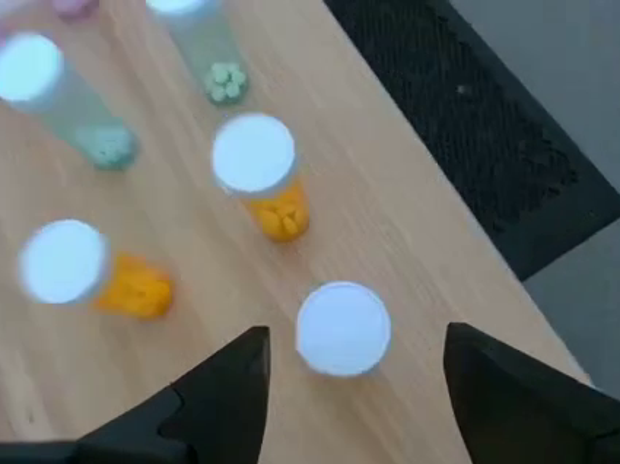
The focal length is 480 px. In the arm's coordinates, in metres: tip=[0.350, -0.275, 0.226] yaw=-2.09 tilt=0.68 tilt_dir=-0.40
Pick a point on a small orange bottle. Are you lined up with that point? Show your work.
Small orange bottle: pixel (343, 329)
Where the gripper would land if lowered straight down: (361, 356)
Error right in the picture ≈ -0.004 m
Error up in the picture ≈ 0.008 m
Picture right, in the arm's axes = (cos(yaw), sin(yaw)) = (cos(-2.09), sin(-2.09)) = (-0.496, -0.868)
Picture up, in the arm's axes = (-sin(yaw), cos(yaw)) = (0.868, -0.496)
Move = error right * picture right + error up * picture up = -0.004 * (-0.496, -0.868) + 0.008 * (0.868, -0.496) = (0.009, 0.000) m
New position = tip + move = (0.350, -0.275) + (0.009, 0.000) = (0.359, -0.275) m
Length of the move = sqrt(0.009^2 + 0.000^2) = 0.009 m
Lined up (within 0.02 m)? 0.009 < 0.02, so yes
